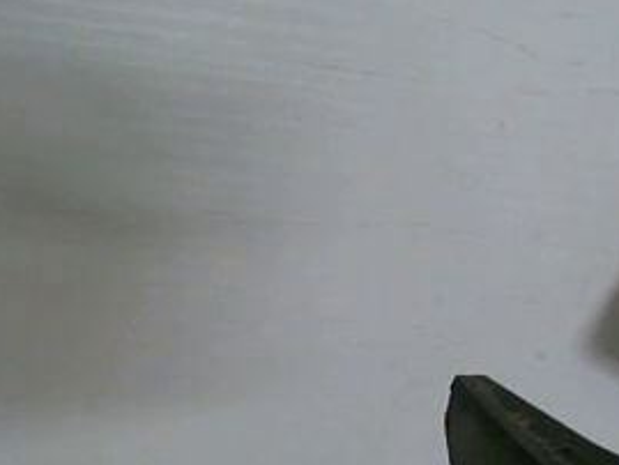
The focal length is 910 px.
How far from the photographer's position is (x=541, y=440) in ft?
0.367

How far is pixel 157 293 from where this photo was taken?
23.8cm

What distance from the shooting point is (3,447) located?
250 millimetres

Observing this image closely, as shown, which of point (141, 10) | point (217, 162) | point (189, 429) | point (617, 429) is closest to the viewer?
point (141, 10)

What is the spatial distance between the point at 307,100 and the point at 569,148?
81mm

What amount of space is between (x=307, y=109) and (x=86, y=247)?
0.212ft

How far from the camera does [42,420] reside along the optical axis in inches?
9.80

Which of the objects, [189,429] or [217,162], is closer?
[217,162]

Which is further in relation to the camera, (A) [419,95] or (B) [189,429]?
(B) [189,429]

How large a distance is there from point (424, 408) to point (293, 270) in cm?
8.0

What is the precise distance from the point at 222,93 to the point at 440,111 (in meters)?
0.059

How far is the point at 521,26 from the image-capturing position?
23.1 centimetres

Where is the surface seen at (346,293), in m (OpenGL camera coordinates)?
(0.010, -0.018, -0.260)

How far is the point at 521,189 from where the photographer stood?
26.0 cm

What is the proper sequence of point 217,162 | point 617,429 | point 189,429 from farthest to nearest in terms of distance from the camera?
point 617,429
point 189,429
point 217,162

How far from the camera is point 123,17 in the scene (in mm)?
196

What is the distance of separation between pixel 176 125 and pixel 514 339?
0.458ft

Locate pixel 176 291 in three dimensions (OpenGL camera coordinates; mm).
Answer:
(-36, -16, -240)

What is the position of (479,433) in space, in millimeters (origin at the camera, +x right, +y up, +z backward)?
(25, -29, -132)

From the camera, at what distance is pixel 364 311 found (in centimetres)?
26.6

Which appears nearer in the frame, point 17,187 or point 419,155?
point 17,187

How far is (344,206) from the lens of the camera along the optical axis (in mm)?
243

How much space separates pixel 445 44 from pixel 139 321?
0.106 m
